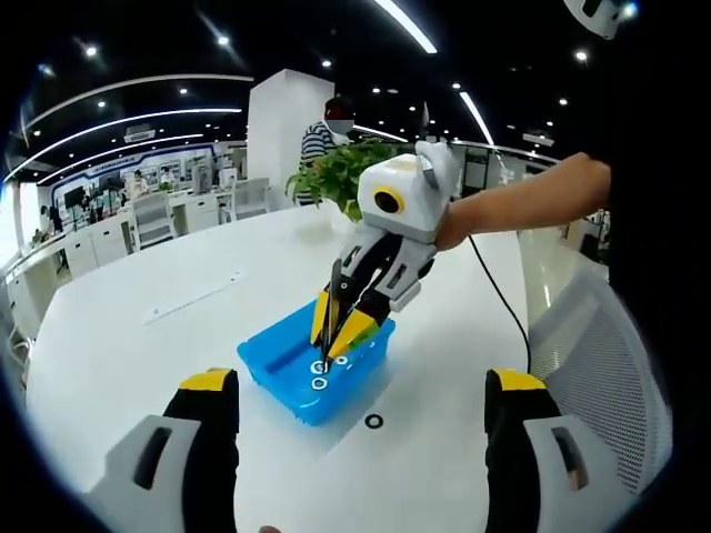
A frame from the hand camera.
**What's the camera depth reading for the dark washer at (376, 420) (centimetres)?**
~21.5 centimetres

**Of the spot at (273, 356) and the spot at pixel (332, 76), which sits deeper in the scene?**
The spot at pixel (332, 76)

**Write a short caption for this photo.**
Hand-held gripper reaching into a blue tray

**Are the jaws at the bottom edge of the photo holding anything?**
No, they are open with nothing between them that they are gripping.

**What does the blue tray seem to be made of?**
It seems to be made of plastic.

